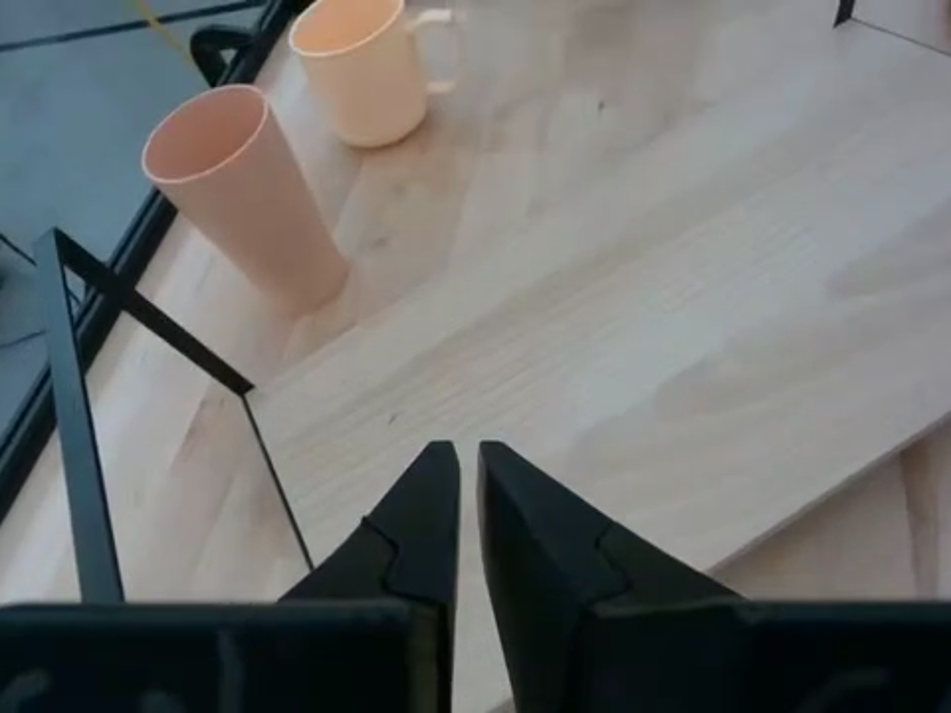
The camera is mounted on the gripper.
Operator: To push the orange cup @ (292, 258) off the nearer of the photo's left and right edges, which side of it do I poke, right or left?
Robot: right
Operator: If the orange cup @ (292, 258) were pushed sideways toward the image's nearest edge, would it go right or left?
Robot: left
